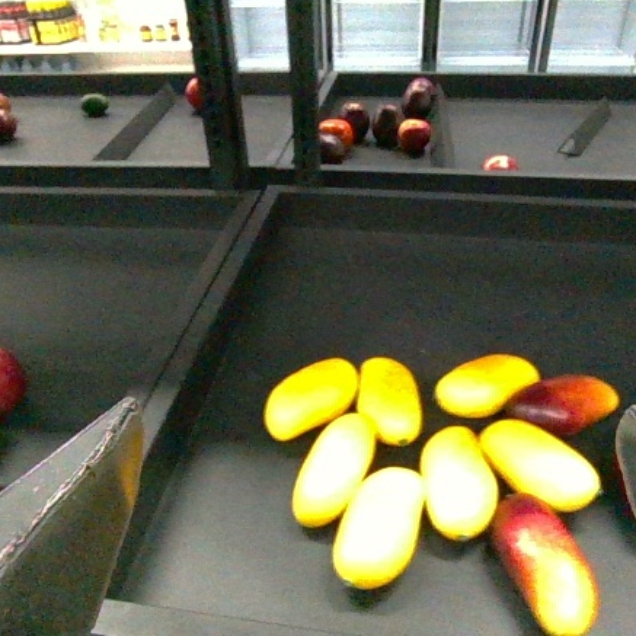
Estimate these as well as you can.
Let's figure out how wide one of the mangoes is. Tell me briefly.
6.7 centimeters

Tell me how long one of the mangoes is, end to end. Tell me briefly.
About 11.1 centimeters.

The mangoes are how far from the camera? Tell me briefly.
The mangoes sit about 48.4 centimeters away.

